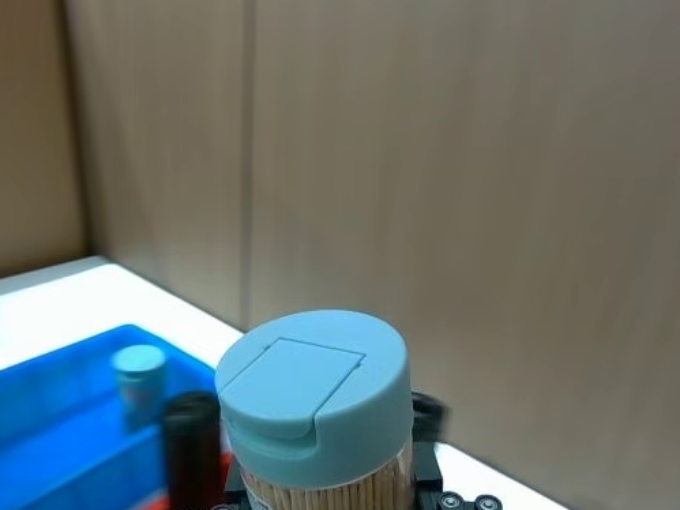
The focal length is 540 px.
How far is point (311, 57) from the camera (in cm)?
54.4
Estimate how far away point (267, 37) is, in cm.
57.1
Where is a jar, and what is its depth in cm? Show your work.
Pixel: (315, 383)
Endpoints: (233, 450), (410, 442)
Size in the image = √((410 - 233)² + (450 - 442)²) = 177 px
Actual size ≈ 4.1 cm
Depth = focal length × actual size / size in the image = 540 × 4.1 / 177 = 12.5 cm
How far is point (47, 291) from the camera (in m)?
0.818
